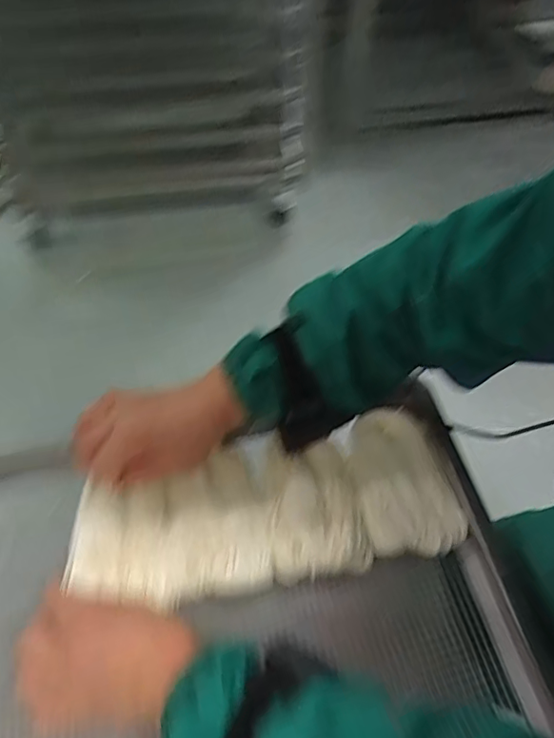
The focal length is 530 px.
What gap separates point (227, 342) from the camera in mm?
2095

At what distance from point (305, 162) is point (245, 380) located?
147.2 cm

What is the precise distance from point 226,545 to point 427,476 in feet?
0.634

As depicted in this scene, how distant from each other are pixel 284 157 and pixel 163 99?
16.01 inches

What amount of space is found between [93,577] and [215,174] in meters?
1.459

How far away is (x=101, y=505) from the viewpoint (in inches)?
17.95

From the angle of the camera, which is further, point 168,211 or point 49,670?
point 168,211

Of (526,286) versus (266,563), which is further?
(266,563)

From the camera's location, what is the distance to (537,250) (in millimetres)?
339

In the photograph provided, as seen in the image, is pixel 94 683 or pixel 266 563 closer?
pixel 94 683

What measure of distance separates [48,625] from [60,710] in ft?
0.189

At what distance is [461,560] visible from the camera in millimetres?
466

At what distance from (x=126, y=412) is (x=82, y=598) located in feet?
0.494

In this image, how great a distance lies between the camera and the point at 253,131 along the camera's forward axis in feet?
5.209

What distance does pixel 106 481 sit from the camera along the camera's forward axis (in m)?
0.459

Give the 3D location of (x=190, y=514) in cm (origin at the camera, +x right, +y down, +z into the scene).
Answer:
(-7.6, 12.8, 46.9)

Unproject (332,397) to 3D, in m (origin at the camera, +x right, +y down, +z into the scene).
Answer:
(0.048, 0.024, 0.462)

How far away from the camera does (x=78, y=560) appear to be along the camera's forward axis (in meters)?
0.440

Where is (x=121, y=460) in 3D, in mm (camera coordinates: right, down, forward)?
(-134, 79, 461)

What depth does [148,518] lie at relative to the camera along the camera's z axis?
462mm

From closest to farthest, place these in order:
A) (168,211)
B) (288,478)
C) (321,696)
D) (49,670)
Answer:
(321,696) → (49,670) → (288,478) → (168,211)

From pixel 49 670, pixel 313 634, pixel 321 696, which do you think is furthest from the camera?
pixel 313 634

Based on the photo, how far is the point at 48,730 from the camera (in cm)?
37.5
